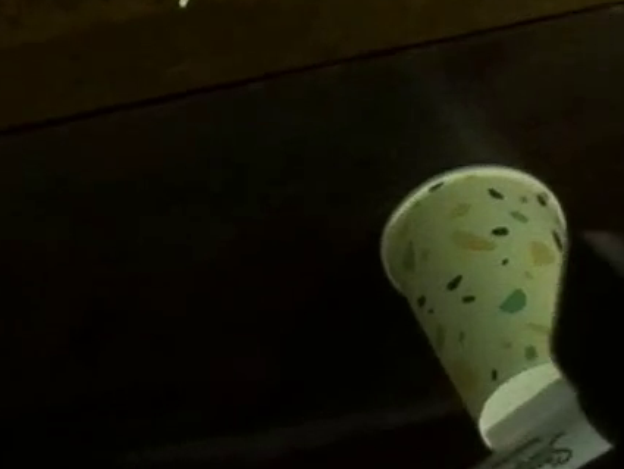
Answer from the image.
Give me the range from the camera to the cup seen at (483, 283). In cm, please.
48

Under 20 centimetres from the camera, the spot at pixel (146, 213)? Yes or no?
no

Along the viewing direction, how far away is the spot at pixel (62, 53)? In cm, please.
45

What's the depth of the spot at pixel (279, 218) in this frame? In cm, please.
52

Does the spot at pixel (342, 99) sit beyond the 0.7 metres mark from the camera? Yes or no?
no

